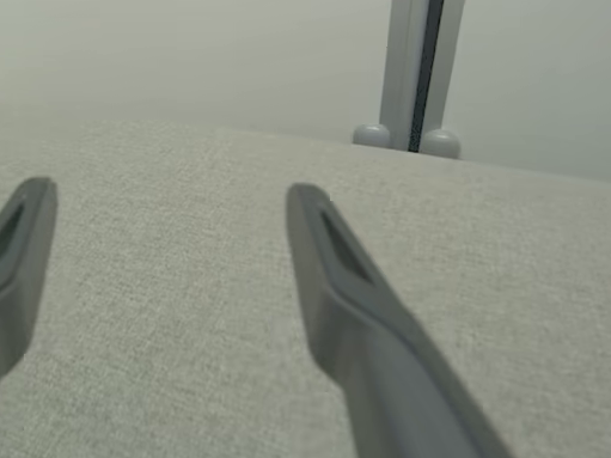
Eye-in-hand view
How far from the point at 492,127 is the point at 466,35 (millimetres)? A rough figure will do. 102 mm
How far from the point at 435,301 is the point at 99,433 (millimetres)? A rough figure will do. 141 mm
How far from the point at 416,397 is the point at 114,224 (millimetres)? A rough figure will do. 236 mm
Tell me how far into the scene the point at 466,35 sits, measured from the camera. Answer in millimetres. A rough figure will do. 592 mm
